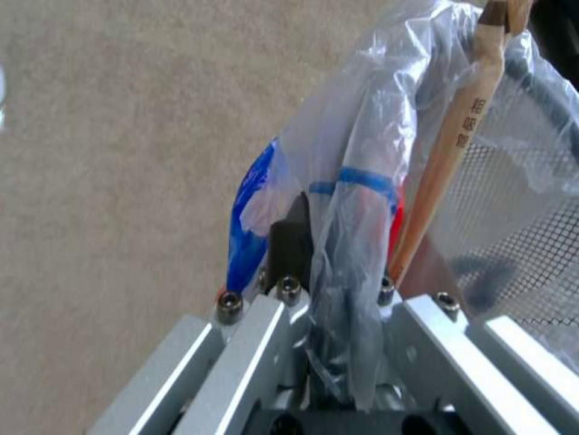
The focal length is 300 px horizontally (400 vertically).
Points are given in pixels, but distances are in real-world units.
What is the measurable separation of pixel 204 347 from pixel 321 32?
2.712 feet

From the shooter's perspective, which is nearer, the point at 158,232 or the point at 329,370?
the point at 329,370

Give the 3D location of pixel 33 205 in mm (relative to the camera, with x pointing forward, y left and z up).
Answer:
(384, 336, 12)

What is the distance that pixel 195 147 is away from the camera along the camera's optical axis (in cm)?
52.3

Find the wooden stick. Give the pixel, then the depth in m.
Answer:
(459,145), 0.129 m

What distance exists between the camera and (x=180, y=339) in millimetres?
78

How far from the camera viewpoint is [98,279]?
400 mm

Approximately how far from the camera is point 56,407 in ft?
1.136

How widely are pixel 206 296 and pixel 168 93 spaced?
27.9cm

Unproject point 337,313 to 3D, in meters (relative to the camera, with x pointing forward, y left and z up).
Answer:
(0.096, -0.016, -0.024)

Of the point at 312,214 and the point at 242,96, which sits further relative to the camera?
the point at 242,96

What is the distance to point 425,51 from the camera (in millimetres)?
100

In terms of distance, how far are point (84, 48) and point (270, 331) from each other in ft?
1.820

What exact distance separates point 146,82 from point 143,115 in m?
0.050

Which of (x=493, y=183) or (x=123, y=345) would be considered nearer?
(x=493, y=183)

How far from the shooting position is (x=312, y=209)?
0.371ft

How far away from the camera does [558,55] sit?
6.415 ft

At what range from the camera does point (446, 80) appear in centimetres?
11.4
